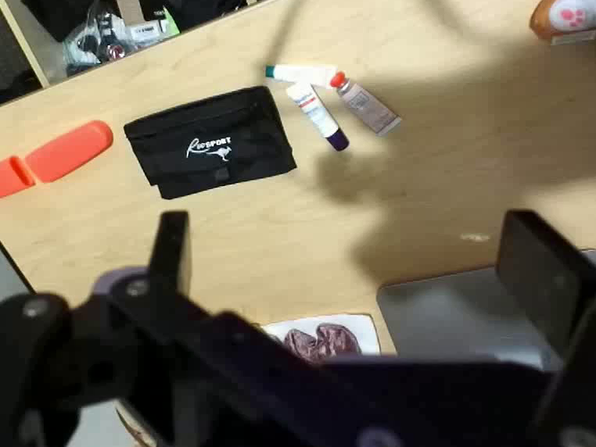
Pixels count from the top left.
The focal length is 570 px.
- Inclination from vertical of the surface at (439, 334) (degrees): 87 degrees
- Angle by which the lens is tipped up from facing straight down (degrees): 34 degrees
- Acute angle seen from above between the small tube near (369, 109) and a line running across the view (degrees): 48 degrees
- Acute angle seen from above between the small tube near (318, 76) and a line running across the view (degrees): 2 degrees
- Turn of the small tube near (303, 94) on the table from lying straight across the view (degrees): 49 degrees
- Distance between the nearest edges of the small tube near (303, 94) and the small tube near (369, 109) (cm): 2 centimeters
